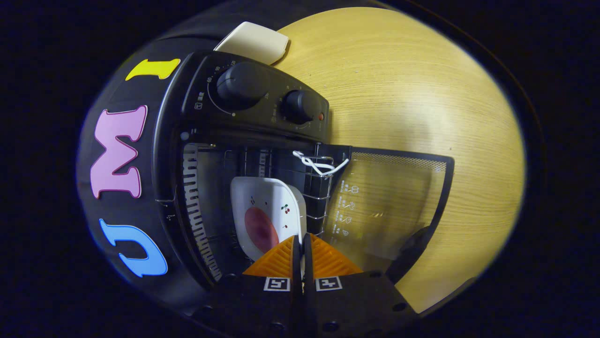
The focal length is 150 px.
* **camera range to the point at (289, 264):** 90 millimeters.
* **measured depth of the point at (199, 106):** 68 millimeters.
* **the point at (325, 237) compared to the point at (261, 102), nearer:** The point at (261, 102).
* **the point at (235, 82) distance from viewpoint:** 71 millimeters.
